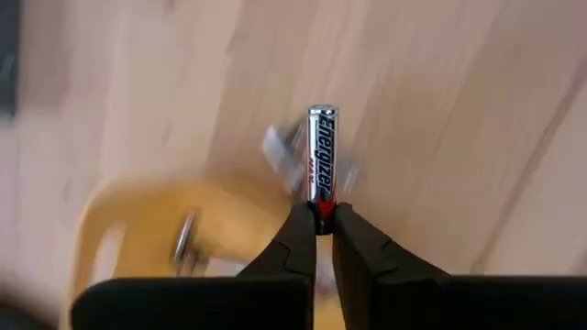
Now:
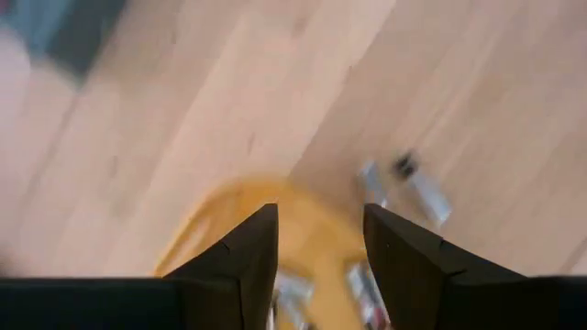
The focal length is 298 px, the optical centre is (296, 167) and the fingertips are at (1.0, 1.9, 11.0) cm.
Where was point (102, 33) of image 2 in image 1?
[10, 72]
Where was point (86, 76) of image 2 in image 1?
[15, 114]
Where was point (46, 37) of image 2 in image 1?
out of view
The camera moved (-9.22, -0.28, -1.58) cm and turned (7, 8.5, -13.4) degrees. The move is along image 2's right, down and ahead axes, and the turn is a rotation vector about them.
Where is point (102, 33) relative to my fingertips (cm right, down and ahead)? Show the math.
Same point in image 1: (10, 72)
Lens distortion: small
Corrected for the turn = (10, 72) rotated by (-7, -8.5, 13.4) degrees = (-40, 23)
Disparity in x = -40 - 102 = -142 px
Pixels from centre = -40 - 296 = -336 px
Depth = (focal length * move right - pixels from centre * move ahead) / disparity = (298 * (-9.22) - (-336) * (-1.58)) / (-142) = (-2747.56 - 530.88) / (-142) = -3278.44 / (-142) = 23.1 cm
Right of the camera: about -15.2 cm
Down from the camera: about -10.6 cm
Offset = (right, down, depth) - fingertips = (-15.2, -10.6, 23.1) - (1.0, 1.9, 11.0) = (-16.2, -12.5, 12.1) cm
Between the fingers? no
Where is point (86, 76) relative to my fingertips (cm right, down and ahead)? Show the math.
Same point in image 1: (15, 114)
Lens distortion: small
Corrected for the turn = (15, 114) rotated by (-7, -8.5, 13.4) degrees = (-51, 68)
Disparity in x = -51 - 86 = -137 px
Pixels from centre = -51 - 296 = -347 px
Depth = (focal length * move right - pixels from centre * move ahead) / disparity = (298 * (-9.22) - (-347) * (-1.58)) / (-137) = (-2747.56 - 548.26) / (-137) = -3295.82 / (-137) = 24.1 cm
Right of the camera: about -17.2 cm
Down from the camera: about -7.5 cm
Offset = (right, down, depth) - fingertips = (-17.2, -7.5, 24.1) - (1.0, 1.9, 11.0) = (-18.2, -9.4, 13.1) cm
Between the fingers? no
